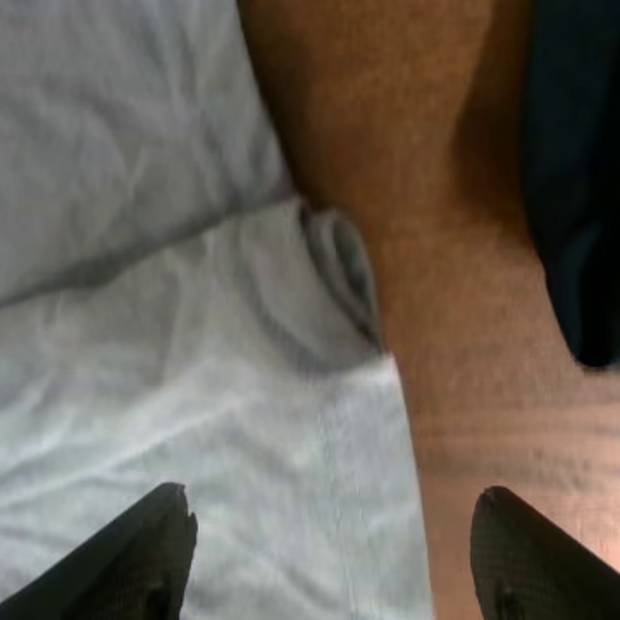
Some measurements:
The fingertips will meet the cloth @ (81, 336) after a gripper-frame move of 2.7 inches to the left, 0.0 inches up and 2.5 inches forward.
